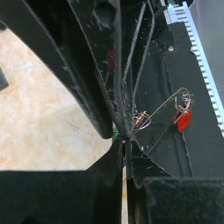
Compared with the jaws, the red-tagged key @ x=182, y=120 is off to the right.
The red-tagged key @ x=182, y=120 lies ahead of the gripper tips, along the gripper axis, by 9.6 cm.
